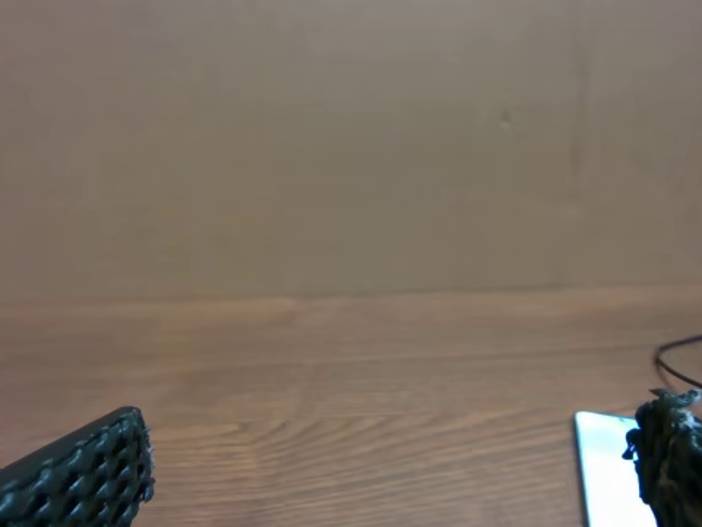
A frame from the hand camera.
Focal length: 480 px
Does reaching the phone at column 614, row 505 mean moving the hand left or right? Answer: right
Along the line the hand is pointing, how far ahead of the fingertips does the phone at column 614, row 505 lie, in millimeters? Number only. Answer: 143
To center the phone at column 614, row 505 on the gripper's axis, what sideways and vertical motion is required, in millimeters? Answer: right 159, then down 214
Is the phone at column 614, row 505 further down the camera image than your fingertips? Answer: yes
